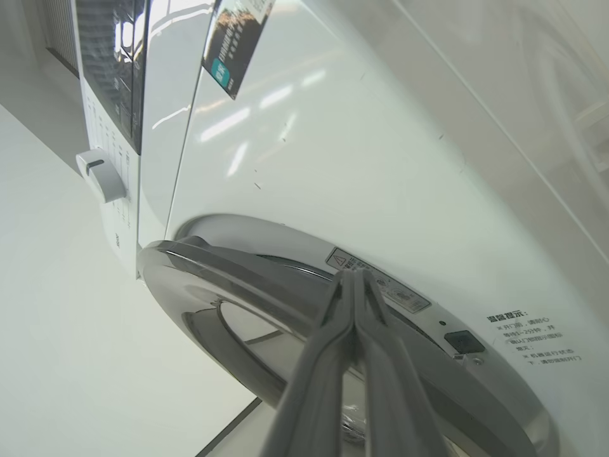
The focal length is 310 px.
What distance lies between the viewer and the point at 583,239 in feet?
0.451

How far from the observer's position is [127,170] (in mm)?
302

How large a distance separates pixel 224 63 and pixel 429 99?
10.0 cm

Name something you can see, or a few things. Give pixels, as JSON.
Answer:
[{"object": "warning label", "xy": [386, 286]}]

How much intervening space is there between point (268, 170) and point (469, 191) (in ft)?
0.364

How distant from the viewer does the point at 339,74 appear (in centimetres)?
12.5

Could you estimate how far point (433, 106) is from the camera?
12.0 centimetres

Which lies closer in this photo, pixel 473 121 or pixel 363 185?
pixel 473 121

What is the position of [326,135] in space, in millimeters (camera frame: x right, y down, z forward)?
(11, -44, 146)

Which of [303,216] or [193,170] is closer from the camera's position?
[303,216]

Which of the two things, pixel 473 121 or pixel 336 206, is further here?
pixel 336 206

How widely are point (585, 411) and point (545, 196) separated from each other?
14.6 centimetres

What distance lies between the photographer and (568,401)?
0.555 feet

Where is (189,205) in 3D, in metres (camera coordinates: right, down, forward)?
(-0.092, -0.019, 0.266)

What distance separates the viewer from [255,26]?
0.134 metres

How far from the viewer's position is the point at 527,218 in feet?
0.407

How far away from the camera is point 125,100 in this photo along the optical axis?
9.18 inches

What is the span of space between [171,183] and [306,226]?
0.130 meters
